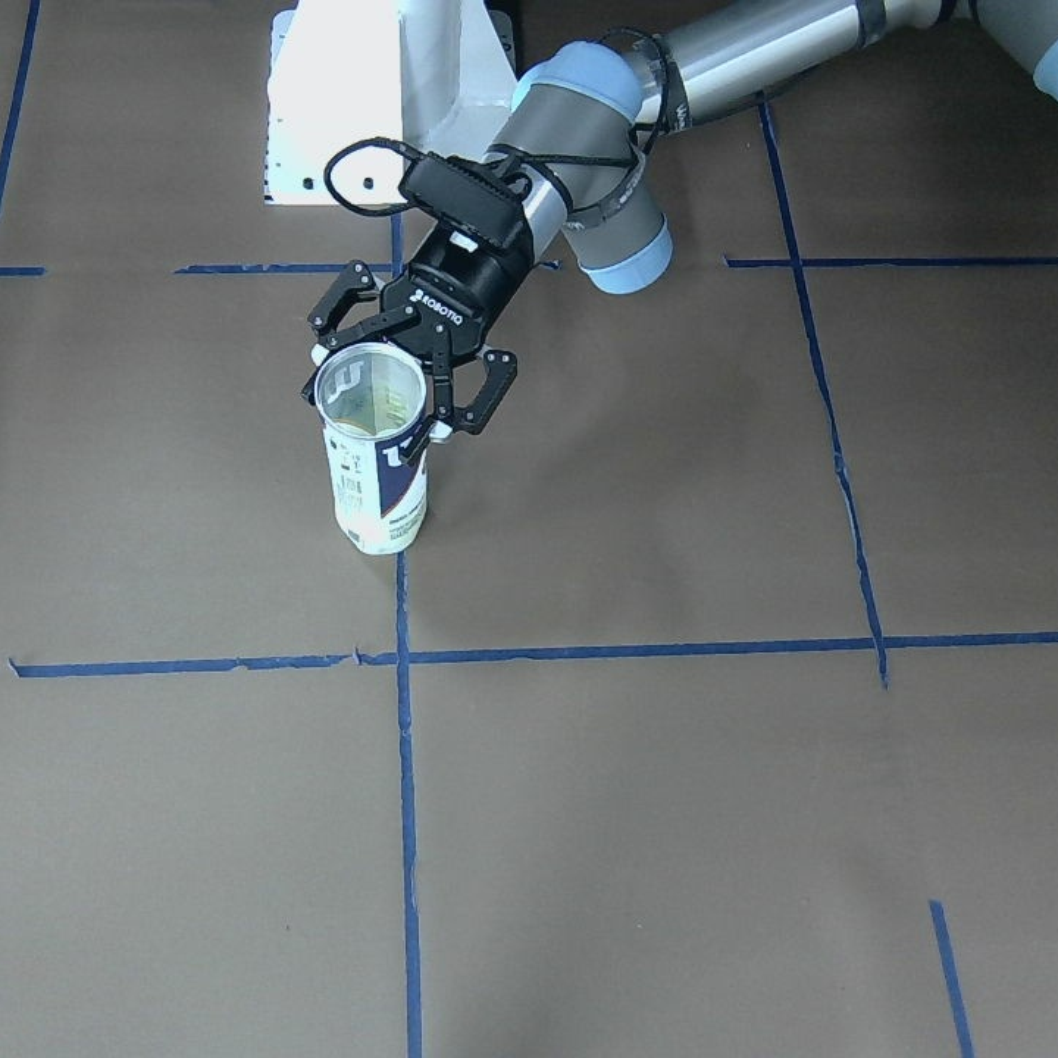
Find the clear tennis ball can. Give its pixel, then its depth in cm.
(371, 396), 76.0 cm
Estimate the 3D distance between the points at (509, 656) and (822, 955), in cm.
32.4
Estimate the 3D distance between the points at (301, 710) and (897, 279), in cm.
71.8
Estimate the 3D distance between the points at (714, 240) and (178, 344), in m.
0.538
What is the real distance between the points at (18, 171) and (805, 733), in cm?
92.2
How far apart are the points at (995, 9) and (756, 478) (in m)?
0.411
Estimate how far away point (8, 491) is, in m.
0.880
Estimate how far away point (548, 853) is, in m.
0.777
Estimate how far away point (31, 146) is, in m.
1.033
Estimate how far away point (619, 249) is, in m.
0.799
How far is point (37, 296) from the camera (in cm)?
96.4
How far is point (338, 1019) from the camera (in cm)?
72.5
